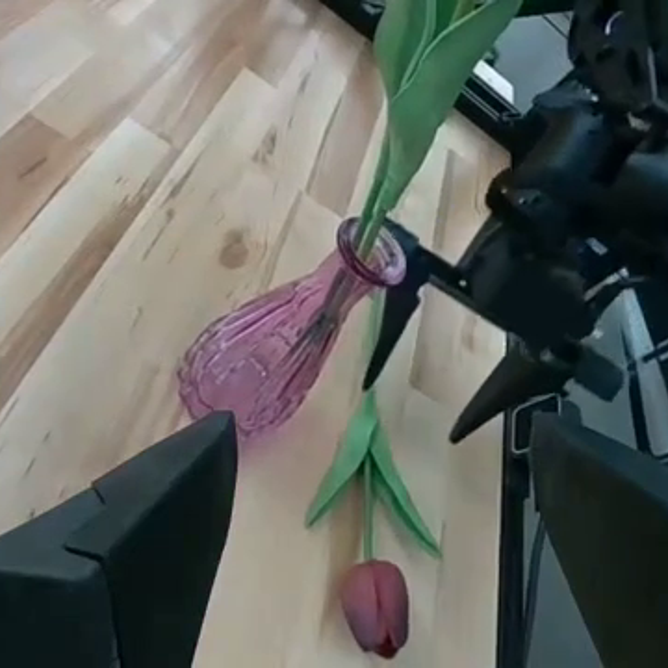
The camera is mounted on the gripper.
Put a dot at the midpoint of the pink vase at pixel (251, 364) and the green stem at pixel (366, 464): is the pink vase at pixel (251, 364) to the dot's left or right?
left

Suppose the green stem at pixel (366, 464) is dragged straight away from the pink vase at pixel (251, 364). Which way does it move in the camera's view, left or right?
right

